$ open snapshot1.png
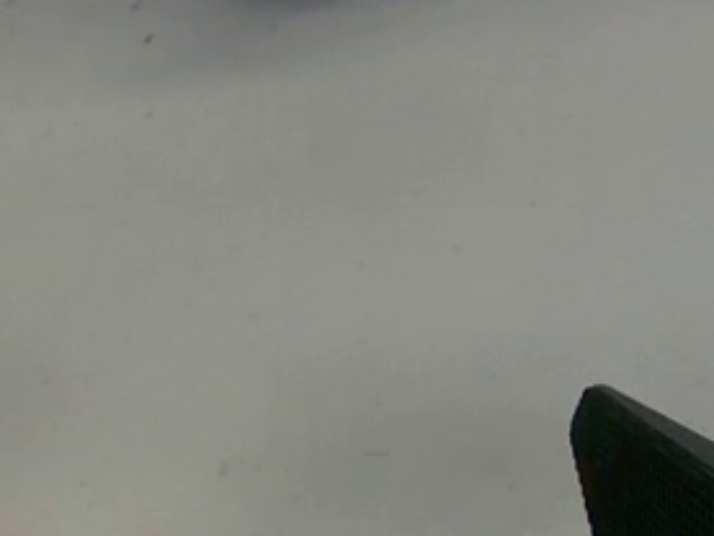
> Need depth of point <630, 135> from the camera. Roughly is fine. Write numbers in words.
Forty centimetres
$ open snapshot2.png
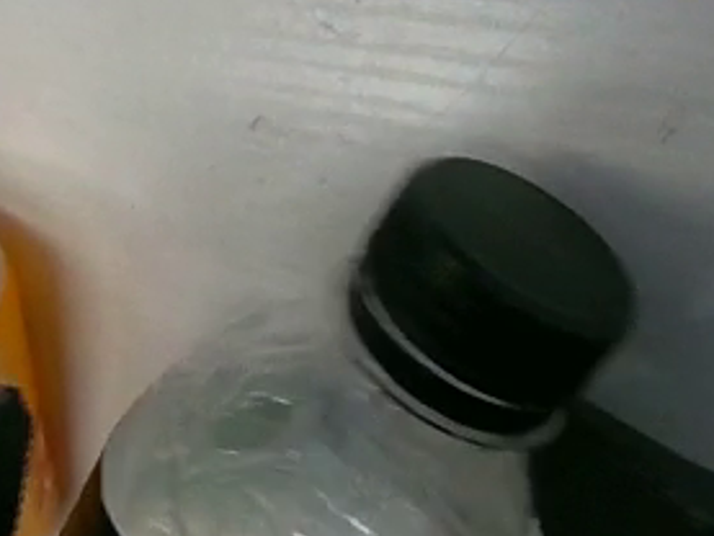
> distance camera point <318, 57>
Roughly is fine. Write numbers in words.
Fifteen centimetres
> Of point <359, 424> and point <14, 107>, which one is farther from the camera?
Point <14, 107>
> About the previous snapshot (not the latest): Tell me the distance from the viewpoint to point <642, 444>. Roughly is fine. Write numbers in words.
Twelve centimetres
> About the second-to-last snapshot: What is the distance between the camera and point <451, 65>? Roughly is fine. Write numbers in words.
Forty-four centimetres
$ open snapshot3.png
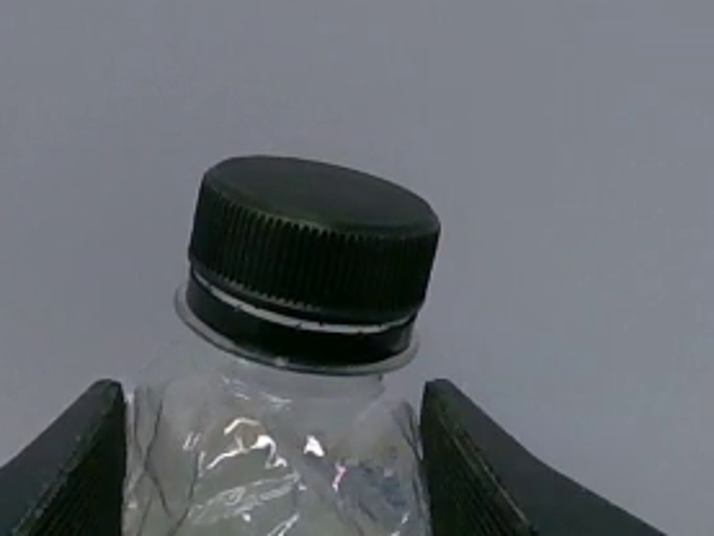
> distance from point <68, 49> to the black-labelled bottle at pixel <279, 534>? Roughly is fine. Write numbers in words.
Twenty-six centimetres
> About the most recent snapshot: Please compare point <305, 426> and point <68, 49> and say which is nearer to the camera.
Point <305, 426>
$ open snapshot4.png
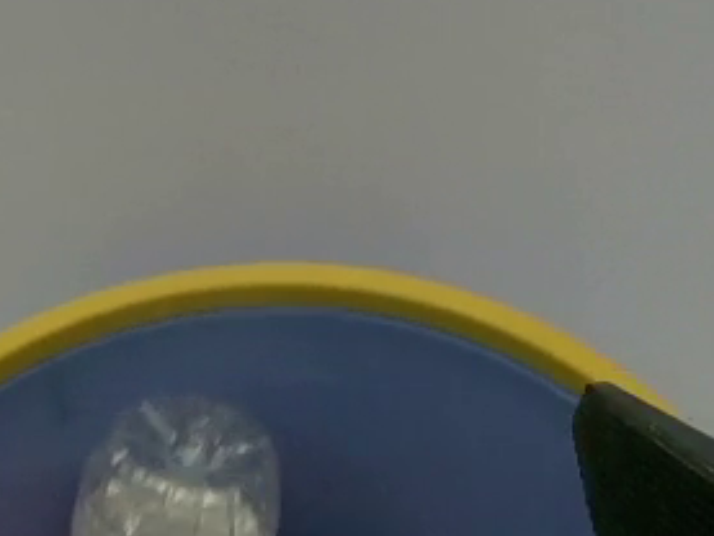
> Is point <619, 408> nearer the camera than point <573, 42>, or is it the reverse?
Point <619, 408>
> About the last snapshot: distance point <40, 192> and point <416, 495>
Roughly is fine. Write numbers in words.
Fifteen centimetres
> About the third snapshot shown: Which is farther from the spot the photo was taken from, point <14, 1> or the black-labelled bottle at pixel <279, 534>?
Point <14, 1>
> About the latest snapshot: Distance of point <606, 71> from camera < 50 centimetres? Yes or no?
Yes
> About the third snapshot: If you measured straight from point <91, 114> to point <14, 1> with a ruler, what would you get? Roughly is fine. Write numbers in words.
Five centimetres
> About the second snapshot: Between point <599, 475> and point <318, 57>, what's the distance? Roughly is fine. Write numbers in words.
Seven centimetres
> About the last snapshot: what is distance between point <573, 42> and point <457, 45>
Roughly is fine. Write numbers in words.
Four centimetres
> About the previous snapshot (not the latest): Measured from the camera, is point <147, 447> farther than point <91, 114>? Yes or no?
No
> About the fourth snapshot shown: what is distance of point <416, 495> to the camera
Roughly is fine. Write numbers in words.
Thirty-three centimetres
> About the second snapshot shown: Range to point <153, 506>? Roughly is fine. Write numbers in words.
Thirteen centimetres
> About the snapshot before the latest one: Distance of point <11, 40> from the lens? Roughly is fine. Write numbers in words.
Thirty-five centimetres
